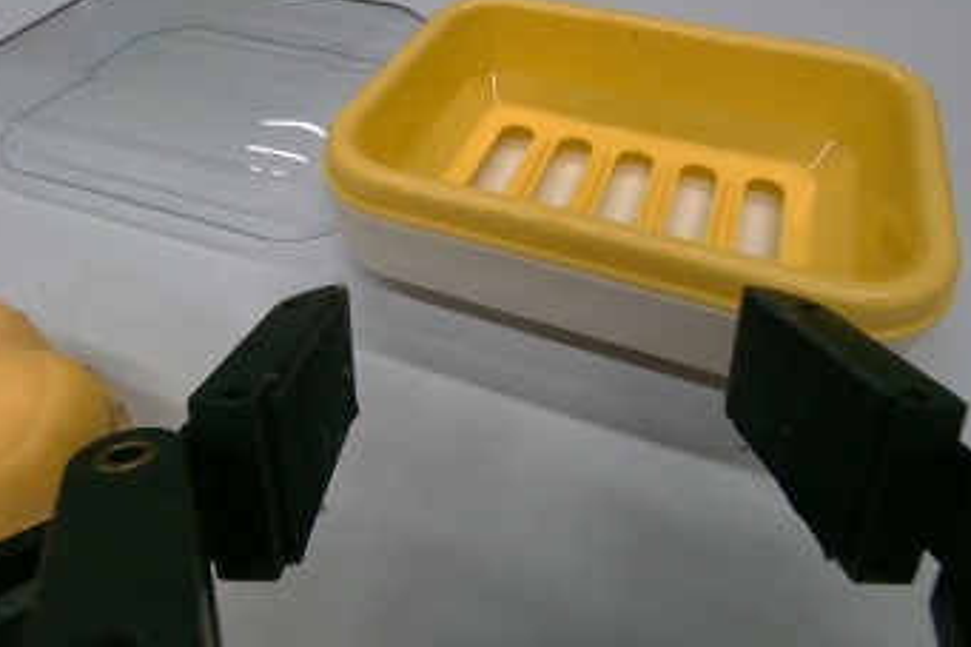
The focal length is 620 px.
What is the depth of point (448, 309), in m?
0.15
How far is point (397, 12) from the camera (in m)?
0.25
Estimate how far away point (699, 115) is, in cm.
17.3
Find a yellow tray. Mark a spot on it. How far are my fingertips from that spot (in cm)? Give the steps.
Where the fingertips would meet: at (537, 340), depth ≈ 11.2 cm
Yellow tray: at (679, 161), depth ≈ 17.1 cm
Ahead = object depth − fingertip depth = 17.1 − 11.2 = 5.9 cm
Right of the fingertips ≈ 4.4 cm
Down from the fingertips ≈ -4.6 cm
Distance = √(ahead² + right² + down²) = √(5.9² + 4.4² + (-4.6)²) = 8.7 cm
